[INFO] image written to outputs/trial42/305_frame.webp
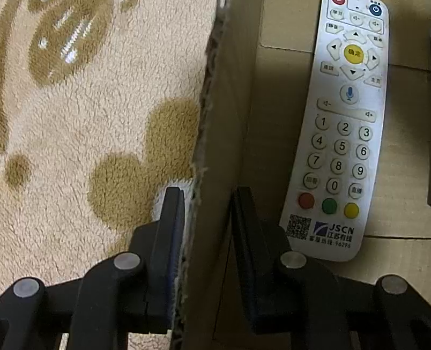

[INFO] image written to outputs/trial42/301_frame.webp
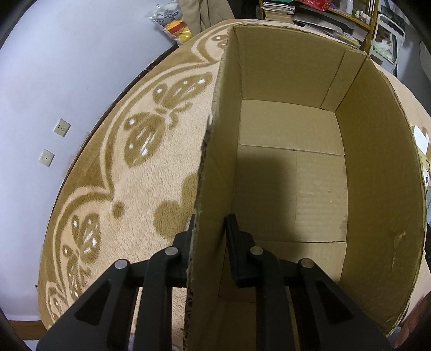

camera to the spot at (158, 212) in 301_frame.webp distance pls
18.2 cm.
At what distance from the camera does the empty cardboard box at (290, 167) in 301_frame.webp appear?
16.2 cm.
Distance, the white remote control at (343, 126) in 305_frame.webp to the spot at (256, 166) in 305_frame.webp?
4.7 cm.
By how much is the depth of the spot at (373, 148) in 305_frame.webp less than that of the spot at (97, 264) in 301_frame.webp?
2.9 cm.
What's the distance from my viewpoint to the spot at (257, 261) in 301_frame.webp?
6.9 cm.
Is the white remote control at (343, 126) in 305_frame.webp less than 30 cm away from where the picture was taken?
Yes.
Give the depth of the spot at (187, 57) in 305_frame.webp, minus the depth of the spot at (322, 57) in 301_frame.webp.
8.5 cm.
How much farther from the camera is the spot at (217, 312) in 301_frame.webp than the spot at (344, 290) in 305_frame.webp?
5.2 cm.
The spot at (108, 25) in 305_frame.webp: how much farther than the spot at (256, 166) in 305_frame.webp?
3.6 cm.
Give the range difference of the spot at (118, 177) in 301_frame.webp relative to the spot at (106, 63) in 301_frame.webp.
-42.0 cm.
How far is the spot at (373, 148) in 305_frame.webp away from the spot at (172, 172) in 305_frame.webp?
10.4 cm.
